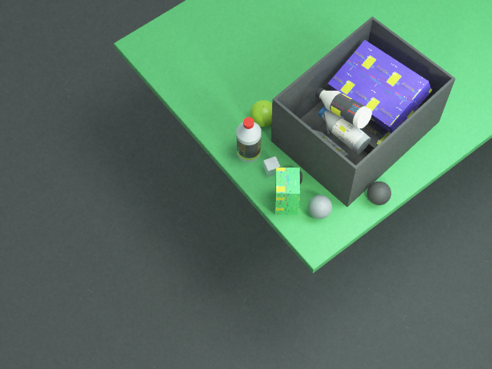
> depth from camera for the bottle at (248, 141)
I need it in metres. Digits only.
2.18
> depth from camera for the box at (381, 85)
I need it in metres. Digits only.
2.20
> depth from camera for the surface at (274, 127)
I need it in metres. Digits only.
2.23
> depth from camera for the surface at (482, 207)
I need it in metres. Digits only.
2.92
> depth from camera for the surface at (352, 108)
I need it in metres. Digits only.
2.10
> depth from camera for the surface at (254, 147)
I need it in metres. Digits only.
2.22
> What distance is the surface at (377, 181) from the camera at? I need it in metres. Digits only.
2.19
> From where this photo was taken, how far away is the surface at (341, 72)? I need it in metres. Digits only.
2.25
